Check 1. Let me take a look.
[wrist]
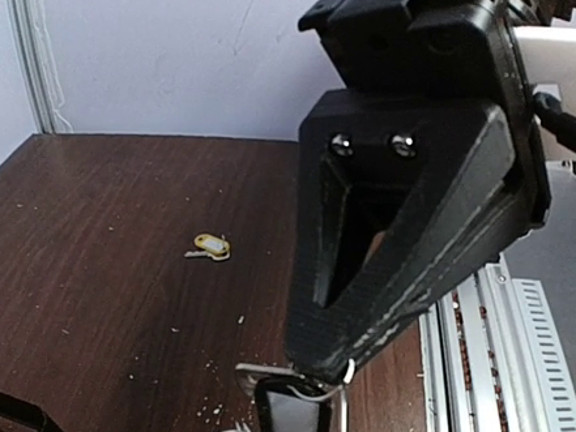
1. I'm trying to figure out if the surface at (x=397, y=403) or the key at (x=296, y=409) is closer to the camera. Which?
key at (x=296, y=409)
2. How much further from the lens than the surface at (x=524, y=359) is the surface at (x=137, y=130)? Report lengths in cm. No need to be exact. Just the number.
44
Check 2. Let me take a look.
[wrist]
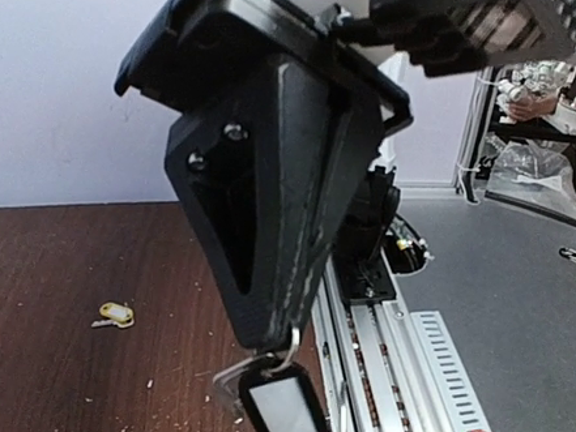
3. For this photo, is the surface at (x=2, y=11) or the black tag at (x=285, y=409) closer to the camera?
black tag at (x=285, y=409)
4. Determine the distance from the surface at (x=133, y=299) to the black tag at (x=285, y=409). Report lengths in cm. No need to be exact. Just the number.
45
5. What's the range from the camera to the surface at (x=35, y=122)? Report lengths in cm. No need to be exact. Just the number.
69
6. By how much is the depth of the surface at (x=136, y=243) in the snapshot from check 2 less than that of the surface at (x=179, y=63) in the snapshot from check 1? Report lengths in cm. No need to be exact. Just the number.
9
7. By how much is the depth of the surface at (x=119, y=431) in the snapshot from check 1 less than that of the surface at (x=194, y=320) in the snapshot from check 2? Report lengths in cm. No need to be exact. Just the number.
17
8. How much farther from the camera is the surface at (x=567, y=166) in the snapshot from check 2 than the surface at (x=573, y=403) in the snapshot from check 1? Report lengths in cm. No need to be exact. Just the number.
47
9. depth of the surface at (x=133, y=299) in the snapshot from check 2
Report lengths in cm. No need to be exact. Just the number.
53
